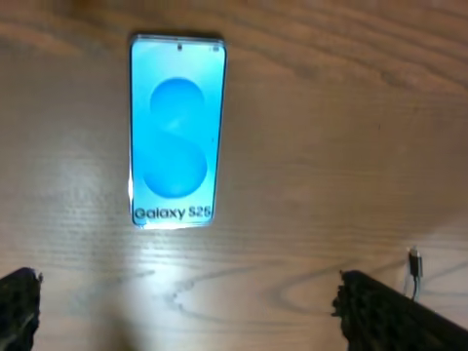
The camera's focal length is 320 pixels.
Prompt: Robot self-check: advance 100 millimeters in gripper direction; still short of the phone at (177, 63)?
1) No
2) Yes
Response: 2

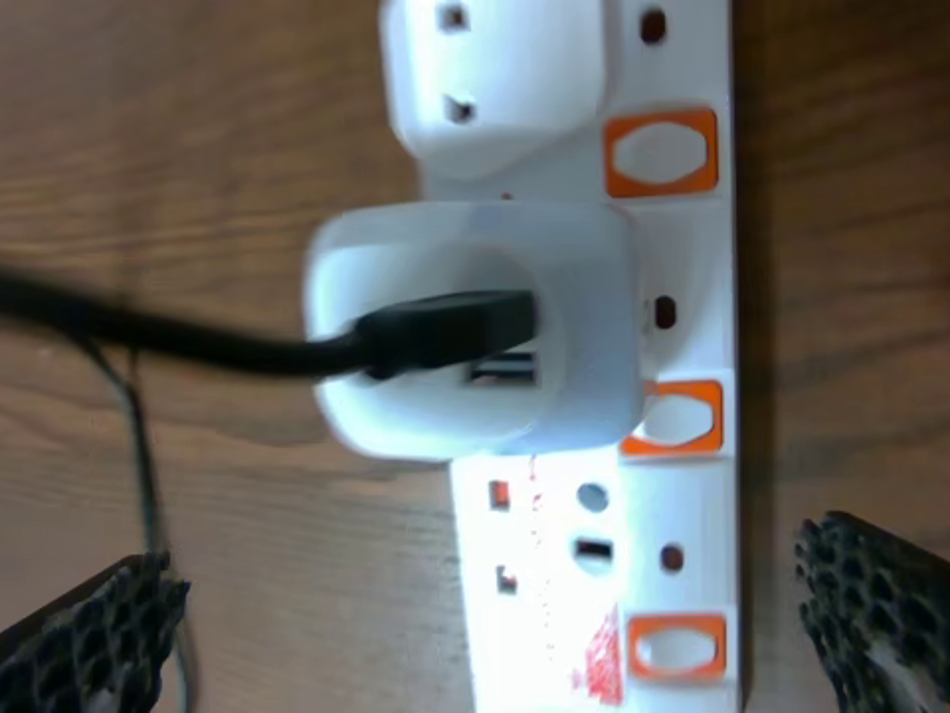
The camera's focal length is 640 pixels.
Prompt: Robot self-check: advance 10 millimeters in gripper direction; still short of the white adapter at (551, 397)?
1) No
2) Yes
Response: 2

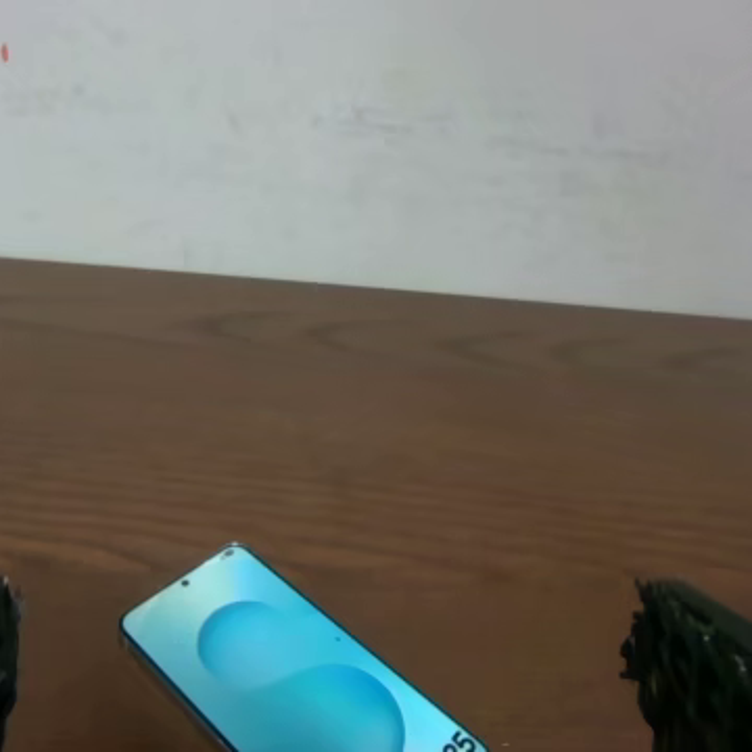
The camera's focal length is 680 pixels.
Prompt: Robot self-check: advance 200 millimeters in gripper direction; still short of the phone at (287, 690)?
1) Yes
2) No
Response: 2

